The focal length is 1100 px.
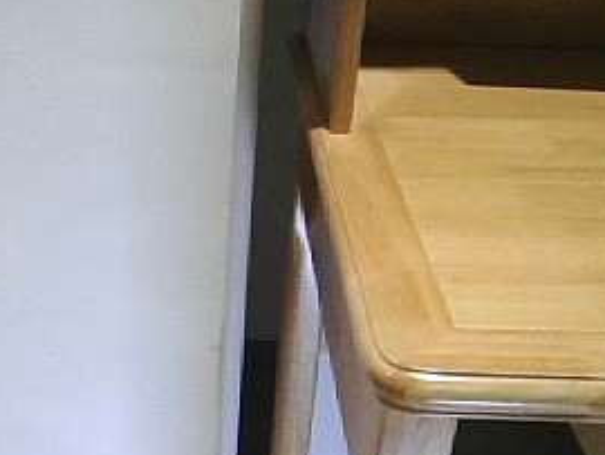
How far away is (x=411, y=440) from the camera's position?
55.2 centimetres

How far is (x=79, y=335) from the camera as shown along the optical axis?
822 millimetres

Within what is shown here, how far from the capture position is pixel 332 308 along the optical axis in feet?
2.12

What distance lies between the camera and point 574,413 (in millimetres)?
523

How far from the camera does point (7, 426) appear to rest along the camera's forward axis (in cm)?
85.3

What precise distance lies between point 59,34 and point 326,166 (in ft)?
0.63

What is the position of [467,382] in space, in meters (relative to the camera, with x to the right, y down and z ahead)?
(0.076, 0.072, 0.517)

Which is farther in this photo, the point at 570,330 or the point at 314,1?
the point at 314,1

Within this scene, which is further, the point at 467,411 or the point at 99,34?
the point at 99,34

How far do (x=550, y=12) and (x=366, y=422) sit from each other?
0.52 m

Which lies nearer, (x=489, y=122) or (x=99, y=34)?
(x=99, y=34)

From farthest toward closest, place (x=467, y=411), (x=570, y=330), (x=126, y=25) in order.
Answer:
(x=126, y=25) → (x=570, y=330) → (x=467, y=411)

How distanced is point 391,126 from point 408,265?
0.20 m

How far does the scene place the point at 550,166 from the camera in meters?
0.74

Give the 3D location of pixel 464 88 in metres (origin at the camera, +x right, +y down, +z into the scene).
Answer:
(0.124, -0.105, 0.874)

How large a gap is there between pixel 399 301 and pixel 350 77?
235mm

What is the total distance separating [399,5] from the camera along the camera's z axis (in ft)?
3.14

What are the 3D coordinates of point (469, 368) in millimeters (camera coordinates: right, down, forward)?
(78, 66, 523)

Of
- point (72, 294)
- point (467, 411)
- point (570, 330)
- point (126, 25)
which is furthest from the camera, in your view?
point (72, 294)

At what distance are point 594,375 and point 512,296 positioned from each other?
7.4 cm

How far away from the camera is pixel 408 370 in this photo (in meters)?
0.52

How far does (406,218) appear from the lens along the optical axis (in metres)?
0.66

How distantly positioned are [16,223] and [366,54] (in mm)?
325
